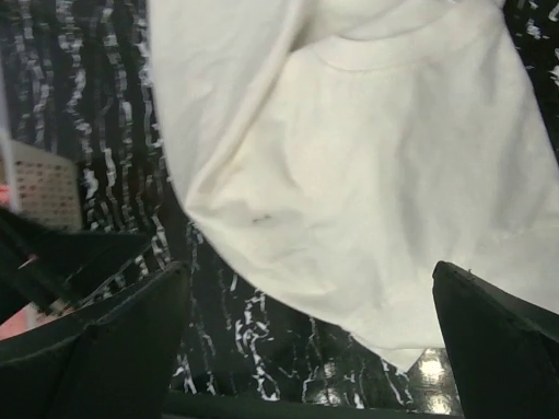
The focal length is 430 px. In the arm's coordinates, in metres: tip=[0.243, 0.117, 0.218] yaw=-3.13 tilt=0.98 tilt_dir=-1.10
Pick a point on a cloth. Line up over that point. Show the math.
Cloth: at (356, 137)
Spot straight below the gripper: (459, 236)
Gap right in the image ≈ -0.075 m
Gap up in the image ≈ 0.076 m
Image right, in the arm's axes = (cos(yaw), sin(yaw)) = (cos(-3.13), sin(-3.13)) = (-1.000, -0.012)
Image up, in the arm's axes = (-sin(yaw), cos(yaw)) = (0.012, -1.000)
Move = gap right × image right + gap up × image up = -0.075 × (-1.000, -0.012) + 0.076 × (0.012, -1.000) = (0.076, -0.075) m
Goal = tip + move = (0.243, 0.117) + (0.076, -0.075) = (0.319, 0.042) m
Length of the move = √(0.076² + (-0.075)²) = 0.107 m
Already lined up (within 0.02 m)? 0.107 ≥ 0.02, so no
